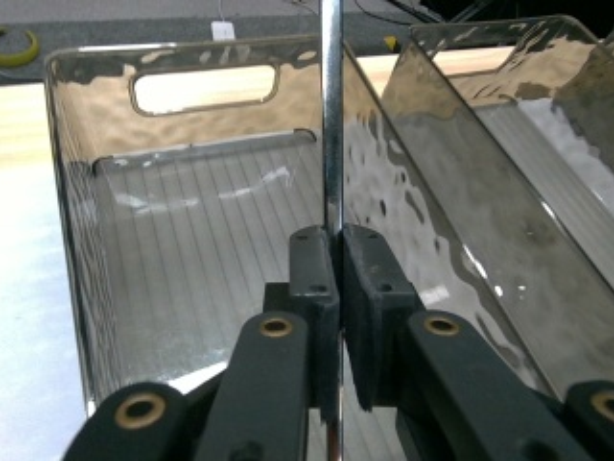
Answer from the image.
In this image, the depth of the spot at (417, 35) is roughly 27.0 cm.
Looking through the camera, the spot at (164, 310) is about 21.4 cm away.
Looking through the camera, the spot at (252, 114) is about 27.2 cm away.
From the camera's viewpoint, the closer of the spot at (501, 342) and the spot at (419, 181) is the spot at (501, 342).
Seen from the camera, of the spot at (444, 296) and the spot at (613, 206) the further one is the spot at (613, 206).
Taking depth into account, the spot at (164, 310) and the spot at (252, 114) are 13.7 cm apart.
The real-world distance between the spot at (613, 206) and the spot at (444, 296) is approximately 21.2 cm.
